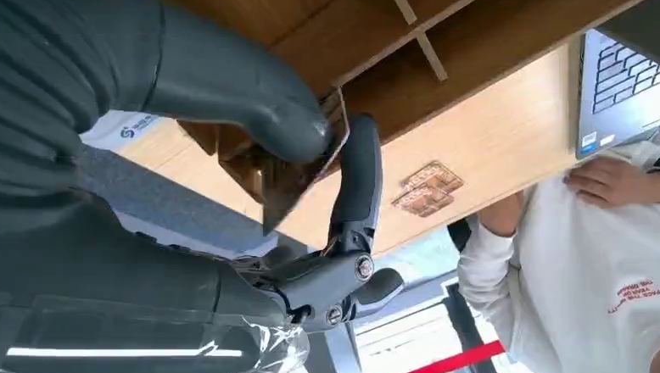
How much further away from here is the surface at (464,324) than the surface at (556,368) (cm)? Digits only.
257.1
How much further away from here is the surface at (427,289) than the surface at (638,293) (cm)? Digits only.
273.9
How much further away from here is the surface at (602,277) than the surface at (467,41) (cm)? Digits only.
61.0
